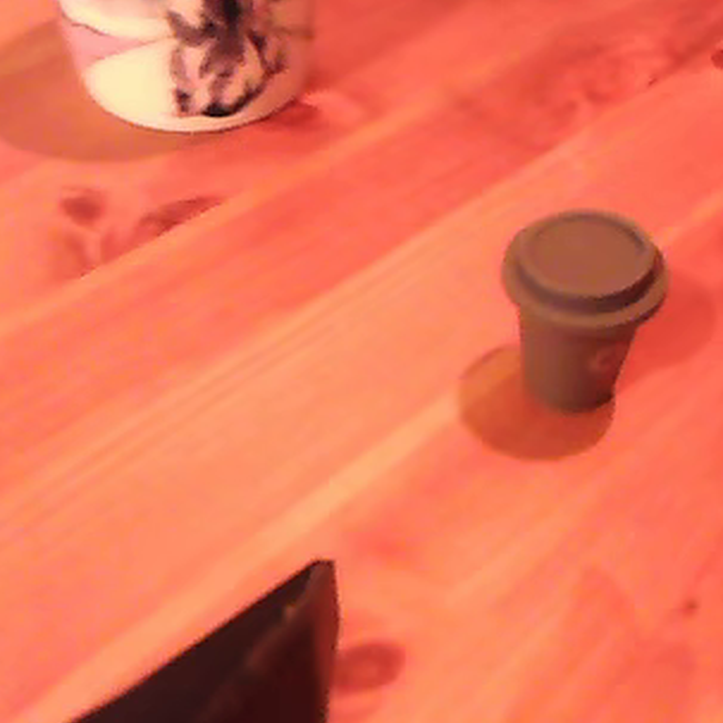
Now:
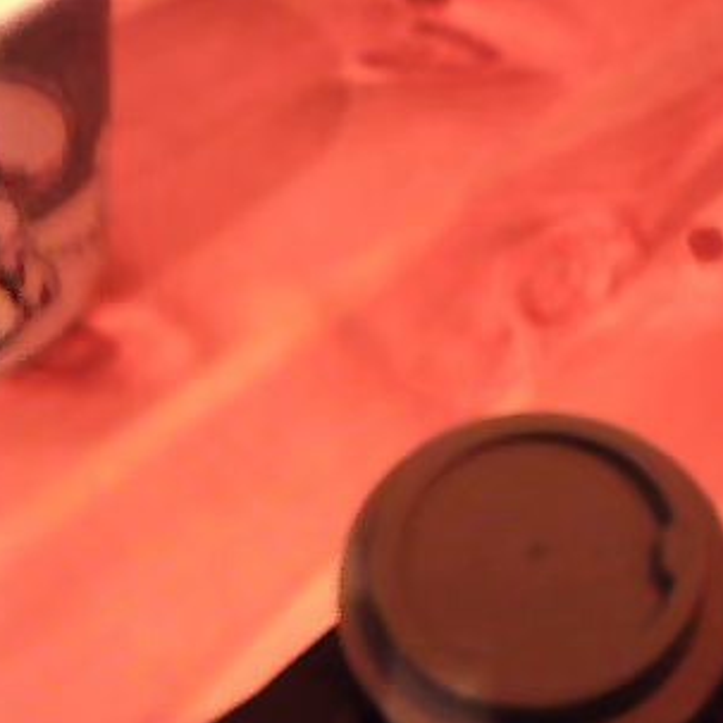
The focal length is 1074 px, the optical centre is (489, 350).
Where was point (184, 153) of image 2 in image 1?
[359, 18]
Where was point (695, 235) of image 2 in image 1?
[717, 52]
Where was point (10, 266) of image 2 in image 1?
[260, 31]
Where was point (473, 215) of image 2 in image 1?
[553, 45]
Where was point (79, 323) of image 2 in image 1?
[295, 100]
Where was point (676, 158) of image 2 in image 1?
[705, 12]
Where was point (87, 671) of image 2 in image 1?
[305, 253]
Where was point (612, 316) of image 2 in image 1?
[649, 95]
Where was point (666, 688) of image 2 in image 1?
on the gripper
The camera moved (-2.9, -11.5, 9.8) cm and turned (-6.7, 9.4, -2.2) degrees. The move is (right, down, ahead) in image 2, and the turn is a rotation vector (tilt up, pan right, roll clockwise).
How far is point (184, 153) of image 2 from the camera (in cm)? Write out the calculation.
Match in image 1: (359, 18)
Lens distortion: small
With the camera's turn undone = (359, 18) rotated by (6.7, -9.4, 2.2) degrees = (181, -149)
Shift in y = -149 - 153 = -302 px
Pixels from centre = -149 - 350 = -499 px
Depth = (focal length * move down - pixels from centre * move ahead) / shift = (1074 * (-11.5) - (-499) * 9.8) / (-302) = (-12351 - (-4890.2)) / (-302) = -7460.8 / (-302) = 24.7 cm
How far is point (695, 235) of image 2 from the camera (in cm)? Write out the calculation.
Match in image 1: (717, 52)
Lens distortion: small
With the camera's turn undone = (717, 52) rotated by (6.7, -9.4, 2.2) degrees = (557, -74)
Shift in y = -74 - 235 = -309 px
Pixels from centre = -74 - 350 = -424 px
Depth = (focal length * move down - pixels from centre * move ahead) / shift = (1074 * (-11.5) - (-424) * 9.8) / (-309) = (-12351 - (-4155.2)) / (-309) = -8195.8 / (-309) = 26.5 cm
